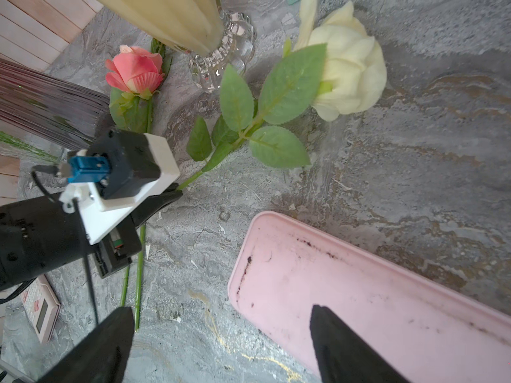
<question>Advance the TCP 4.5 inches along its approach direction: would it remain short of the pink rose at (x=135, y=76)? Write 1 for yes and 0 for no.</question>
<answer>1</answer>
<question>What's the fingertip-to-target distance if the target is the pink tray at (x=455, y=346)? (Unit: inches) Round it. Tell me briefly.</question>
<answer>Looks like 5 inches.</answer>
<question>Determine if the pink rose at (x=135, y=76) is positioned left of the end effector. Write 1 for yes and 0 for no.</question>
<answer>1</answer>
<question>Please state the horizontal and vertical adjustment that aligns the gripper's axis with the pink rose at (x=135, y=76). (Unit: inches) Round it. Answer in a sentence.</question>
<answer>Move the gripper 5 inches left and 3 inches up.</answer>
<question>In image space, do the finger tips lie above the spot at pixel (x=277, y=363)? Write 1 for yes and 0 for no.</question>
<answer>1.</answer>
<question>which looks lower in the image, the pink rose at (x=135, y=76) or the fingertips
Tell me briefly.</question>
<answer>In the image, the fingertips appear lower than the pink rose at (x=135, y=76).</answer>
